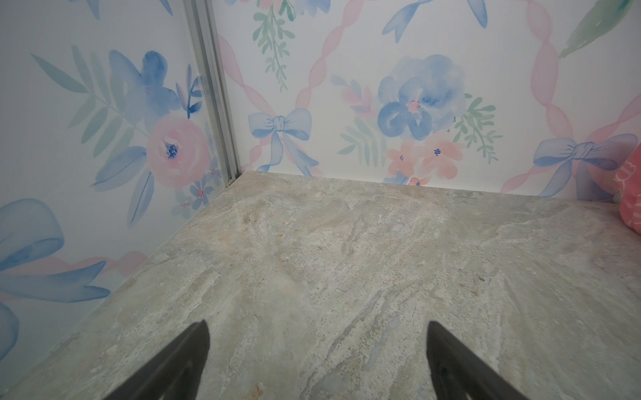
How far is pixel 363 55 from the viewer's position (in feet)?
1.307

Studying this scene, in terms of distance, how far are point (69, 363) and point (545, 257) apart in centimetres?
52.8

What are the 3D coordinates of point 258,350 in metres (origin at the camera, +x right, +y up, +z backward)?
(-0.052, -0.122, -0.202)

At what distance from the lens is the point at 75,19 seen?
244mm

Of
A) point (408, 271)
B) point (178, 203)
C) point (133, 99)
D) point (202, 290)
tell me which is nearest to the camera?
point (202, 290)

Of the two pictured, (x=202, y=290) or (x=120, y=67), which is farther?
(x=120, y=67)

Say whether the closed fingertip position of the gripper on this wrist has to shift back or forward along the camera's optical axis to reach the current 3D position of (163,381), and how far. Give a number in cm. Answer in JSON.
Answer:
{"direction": "back", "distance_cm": 2.7}

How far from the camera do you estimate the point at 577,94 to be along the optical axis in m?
0.368

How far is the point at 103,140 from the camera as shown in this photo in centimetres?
28.2

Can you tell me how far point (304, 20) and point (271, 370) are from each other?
1.564ft

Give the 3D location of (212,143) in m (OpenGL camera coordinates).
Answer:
(-0.225, 0.126, -0.488)

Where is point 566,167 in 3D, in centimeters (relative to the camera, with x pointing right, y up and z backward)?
(46.9, 6.7, -41.9)

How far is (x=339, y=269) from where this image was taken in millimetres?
279

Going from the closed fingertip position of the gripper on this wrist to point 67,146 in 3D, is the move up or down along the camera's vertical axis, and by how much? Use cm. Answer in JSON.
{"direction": "up", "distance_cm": 11.2}

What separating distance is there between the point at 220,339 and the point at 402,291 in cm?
19.4

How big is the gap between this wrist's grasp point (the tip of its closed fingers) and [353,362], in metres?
0.130

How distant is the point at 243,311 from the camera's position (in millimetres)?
233

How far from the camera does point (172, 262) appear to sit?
0.288 m

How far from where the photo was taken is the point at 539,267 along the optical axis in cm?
28.0

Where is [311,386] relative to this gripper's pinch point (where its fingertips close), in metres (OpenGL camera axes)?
(-0.002, -0.085, -0.086)

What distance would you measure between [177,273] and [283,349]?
164mm

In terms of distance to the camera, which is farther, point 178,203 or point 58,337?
point 178,203

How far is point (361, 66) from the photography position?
40.7cm

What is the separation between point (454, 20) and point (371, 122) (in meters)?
0.186

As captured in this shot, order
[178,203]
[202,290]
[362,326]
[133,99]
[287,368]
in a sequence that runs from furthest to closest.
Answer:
[178,203] > [133,99] > [202,290] > [362,326] > [287,368]

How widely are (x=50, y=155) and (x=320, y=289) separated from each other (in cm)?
31.5

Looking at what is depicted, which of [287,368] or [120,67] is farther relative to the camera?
[120,67]
